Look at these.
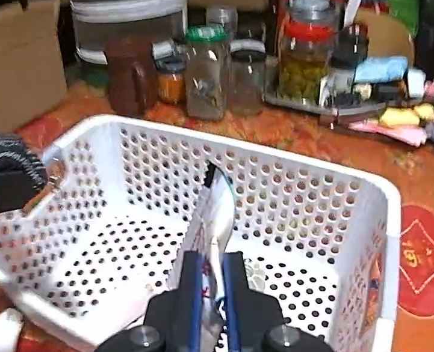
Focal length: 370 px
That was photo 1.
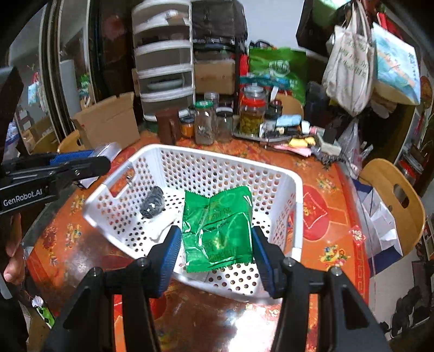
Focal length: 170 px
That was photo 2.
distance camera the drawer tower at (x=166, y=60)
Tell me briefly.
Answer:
Depth: 18.0 in.
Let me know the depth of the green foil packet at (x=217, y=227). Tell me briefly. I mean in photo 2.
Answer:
The camera is 4.8 in from the green foil packet at (x=217, y=227).
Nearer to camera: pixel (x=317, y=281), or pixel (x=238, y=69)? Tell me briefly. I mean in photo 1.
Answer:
I'd say pixel (x=317, y=281).
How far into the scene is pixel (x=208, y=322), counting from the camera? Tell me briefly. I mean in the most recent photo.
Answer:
Estimated at 7.7 in.
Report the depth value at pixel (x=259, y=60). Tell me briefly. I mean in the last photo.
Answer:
Estimated at 32.0 in.
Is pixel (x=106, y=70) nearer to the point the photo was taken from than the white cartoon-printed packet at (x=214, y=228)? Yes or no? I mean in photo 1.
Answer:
no
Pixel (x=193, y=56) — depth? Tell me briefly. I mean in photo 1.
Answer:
Depth: 21.9 in.
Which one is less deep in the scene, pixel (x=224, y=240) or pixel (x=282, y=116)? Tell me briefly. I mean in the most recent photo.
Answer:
Looks like pixel (x=224, y=240).
